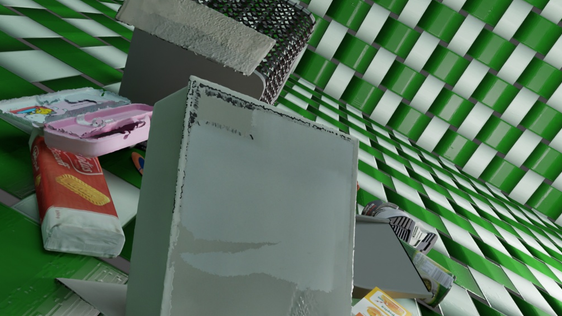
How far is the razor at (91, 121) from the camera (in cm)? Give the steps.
Opposite edges: (48, 116), (146, 140)
Real size across the view ≈ 15.1 cm
Apparent size = √((146 − 48)² + (140 − 116)²) = 101 px
Focal length ≈ 510 px
Distance from the camera = focal length × real size ÷ apparent size = 510 × 15.1 ÷ 101 = 76.2 cm
